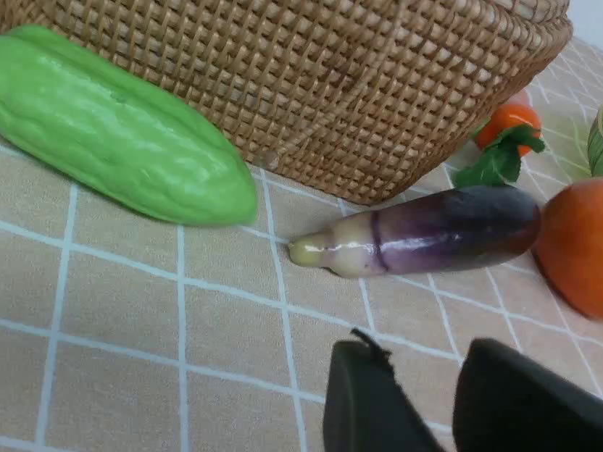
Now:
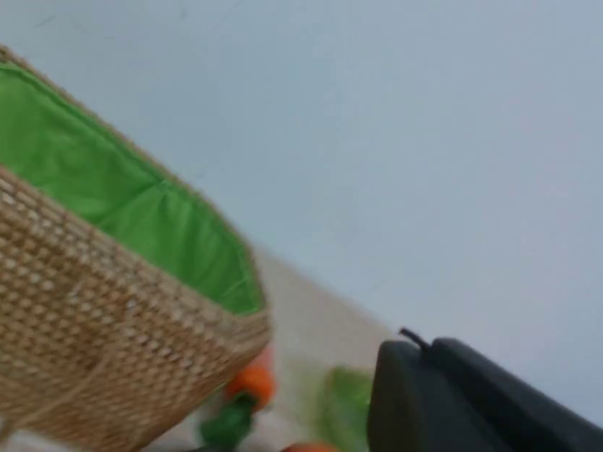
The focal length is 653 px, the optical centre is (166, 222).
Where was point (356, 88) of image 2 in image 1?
out of view
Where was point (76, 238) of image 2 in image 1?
out of view
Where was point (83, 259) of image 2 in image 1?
out of view
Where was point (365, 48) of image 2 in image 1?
out of view
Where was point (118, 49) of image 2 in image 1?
out of view
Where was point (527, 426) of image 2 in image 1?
on the gripper
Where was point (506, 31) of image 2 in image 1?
out of view
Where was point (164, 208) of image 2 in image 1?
out of view
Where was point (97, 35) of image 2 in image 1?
out of view
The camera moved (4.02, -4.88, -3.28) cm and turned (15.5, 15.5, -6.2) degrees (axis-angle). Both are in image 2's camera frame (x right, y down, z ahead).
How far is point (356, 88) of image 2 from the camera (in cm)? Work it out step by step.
In image 1: out of view, so can't triangulate
Depth by eye ≈ 79.2 cm
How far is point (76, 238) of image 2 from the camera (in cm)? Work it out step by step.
In image 1: out of view, so can't triangulate
Depth by eye ≈ 31.0 cm
